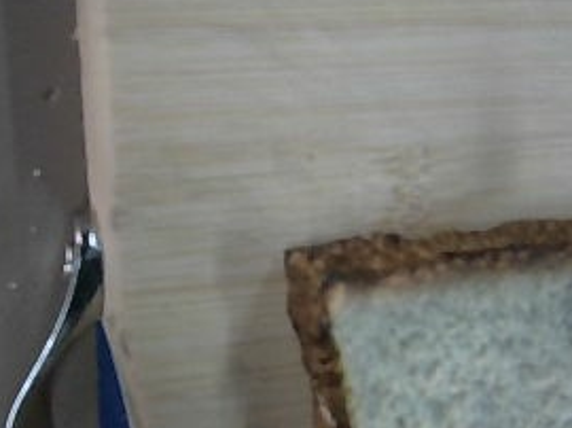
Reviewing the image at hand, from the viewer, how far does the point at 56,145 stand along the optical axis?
0.157m

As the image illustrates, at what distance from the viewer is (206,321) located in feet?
0.515

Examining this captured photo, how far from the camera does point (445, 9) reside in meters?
0.158

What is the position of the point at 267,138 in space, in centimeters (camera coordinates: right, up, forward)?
(-0.3, 1.2, 15.4)

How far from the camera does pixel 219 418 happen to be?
161 mm

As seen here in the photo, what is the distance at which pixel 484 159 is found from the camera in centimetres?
16.5

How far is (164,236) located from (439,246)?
44 mm

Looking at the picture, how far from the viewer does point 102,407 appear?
16.7 centimetres

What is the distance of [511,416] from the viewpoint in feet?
0.522

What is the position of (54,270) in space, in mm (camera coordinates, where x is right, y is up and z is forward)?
(-38, -9, 160)

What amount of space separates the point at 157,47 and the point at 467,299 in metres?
0.060

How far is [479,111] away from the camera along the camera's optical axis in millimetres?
163

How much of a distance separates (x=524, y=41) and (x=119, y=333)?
0.263ft

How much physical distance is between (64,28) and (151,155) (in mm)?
25

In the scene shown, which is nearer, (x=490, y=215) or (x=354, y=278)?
(x=354, y=278)

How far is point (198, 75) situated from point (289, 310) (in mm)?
39

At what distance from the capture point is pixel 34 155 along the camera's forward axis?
0.513ft

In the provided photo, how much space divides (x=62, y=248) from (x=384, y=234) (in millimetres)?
53

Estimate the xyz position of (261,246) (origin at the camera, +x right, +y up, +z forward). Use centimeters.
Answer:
(-0.4, -0.5, 15.7)
